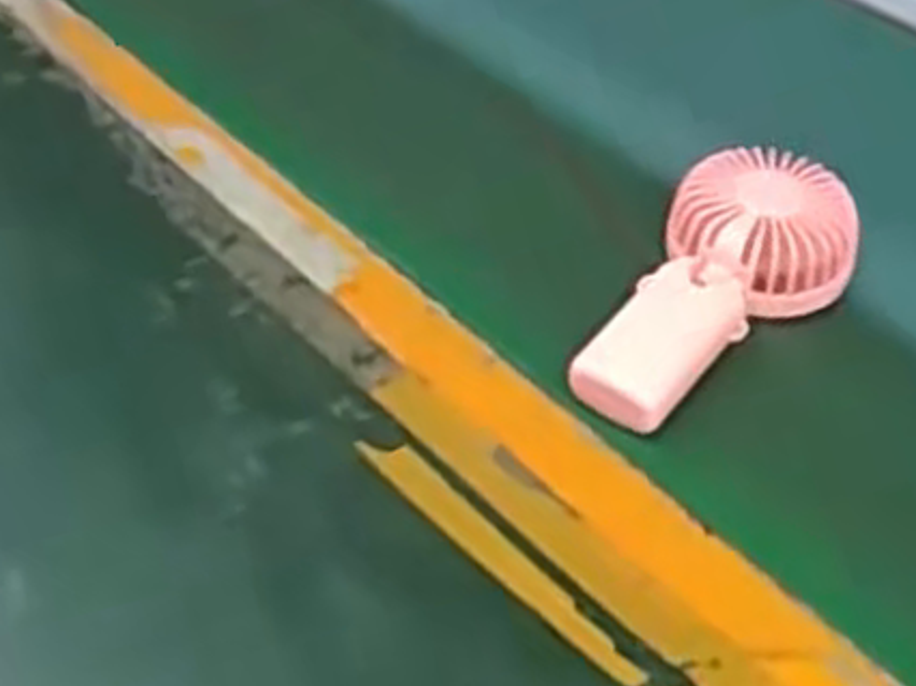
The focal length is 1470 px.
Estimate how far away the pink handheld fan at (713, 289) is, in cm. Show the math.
Endpoints: (809, 158), (642, 436)
True size ≈ 15.0 cm
Apparent size = sqrt((809 - 642)^2 + (436 - 158)^2) = 324 px
Distance = focal length * true size / apparent size = 1470 * 15.0 / 324 = 68.1 cm
